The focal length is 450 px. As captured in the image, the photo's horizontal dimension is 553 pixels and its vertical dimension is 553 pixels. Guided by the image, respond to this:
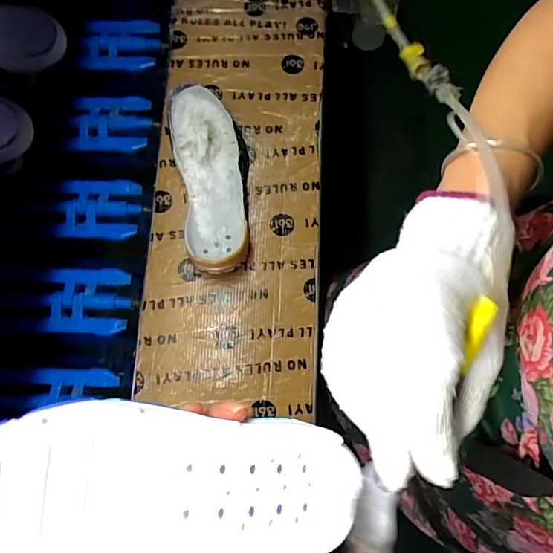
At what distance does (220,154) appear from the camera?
0.639m

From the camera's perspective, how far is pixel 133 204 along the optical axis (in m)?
0.677

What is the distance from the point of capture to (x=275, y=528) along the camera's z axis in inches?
10.63

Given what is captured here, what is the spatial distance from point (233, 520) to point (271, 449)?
0.046 metres

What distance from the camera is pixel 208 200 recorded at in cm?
60.7

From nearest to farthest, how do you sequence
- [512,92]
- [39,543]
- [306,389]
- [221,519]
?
[39,543]
[221,519]
[512,92]
[306,389]

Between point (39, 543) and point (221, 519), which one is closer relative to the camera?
point (39, 543)

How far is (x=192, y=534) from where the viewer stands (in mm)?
244

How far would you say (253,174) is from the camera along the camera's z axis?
2.157 ft

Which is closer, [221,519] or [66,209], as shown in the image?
[221,519]

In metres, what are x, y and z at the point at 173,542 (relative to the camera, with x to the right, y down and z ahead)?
(-0.054, 0.139, 0.237)

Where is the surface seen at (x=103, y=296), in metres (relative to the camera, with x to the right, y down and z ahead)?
(-0.243, 0.029, 0.637)

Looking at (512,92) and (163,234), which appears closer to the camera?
(512,92)

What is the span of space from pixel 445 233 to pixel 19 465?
0.250 meters

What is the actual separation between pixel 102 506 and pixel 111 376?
1.376ft

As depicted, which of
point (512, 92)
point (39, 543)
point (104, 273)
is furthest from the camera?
point (104, 273)

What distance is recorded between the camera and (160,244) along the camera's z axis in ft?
2.051

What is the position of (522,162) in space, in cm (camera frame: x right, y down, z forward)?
(14.7, -6.8, 27.2)

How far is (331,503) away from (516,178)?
228mm

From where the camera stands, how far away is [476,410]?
0.229m

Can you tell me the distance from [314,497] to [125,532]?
0.119 meters

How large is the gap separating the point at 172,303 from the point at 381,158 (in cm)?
84.9

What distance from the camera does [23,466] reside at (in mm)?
214
